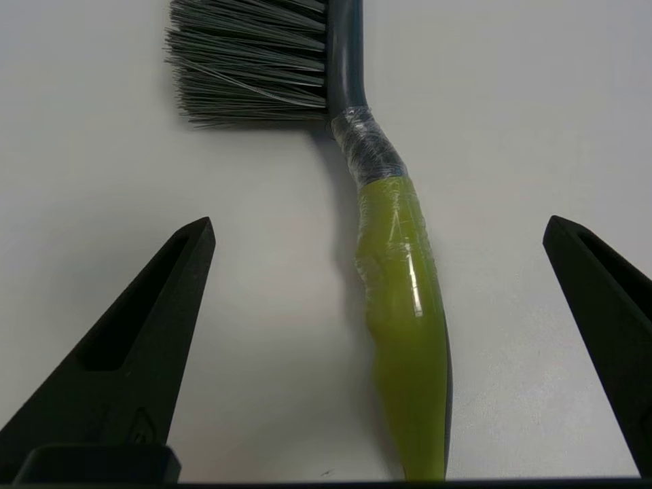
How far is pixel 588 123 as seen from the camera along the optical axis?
7.50 inches

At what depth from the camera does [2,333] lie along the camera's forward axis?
18.5cm

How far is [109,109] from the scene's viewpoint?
0.684ft

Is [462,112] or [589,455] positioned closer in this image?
[589,455]

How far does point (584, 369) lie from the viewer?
16.5 centimetres

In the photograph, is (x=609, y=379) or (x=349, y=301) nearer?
(x=609, y=379)

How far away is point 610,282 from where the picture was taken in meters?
0.086

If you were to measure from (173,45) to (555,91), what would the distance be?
6.46 inches

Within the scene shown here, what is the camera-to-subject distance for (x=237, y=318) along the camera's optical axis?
0.591ft

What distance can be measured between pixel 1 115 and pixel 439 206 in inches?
8.08

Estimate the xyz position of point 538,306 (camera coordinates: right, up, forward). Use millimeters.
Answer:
(87, -25, 172)

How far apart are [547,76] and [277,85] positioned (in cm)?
12.5

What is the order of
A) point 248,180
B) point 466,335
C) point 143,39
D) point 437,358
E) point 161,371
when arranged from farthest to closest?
point 143,39, point 248,180, point 466,335, point 437,358, point 161,371

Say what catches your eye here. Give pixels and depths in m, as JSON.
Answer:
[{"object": "brush", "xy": [403, 298], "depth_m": 0.149}]

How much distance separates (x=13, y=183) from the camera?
20.2 centimetres

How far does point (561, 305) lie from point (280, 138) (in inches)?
5.49

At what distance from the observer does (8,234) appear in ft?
0.643

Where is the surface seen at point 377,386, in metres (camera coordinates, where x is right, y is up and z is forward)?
(0.019, -0.050, 0.153)
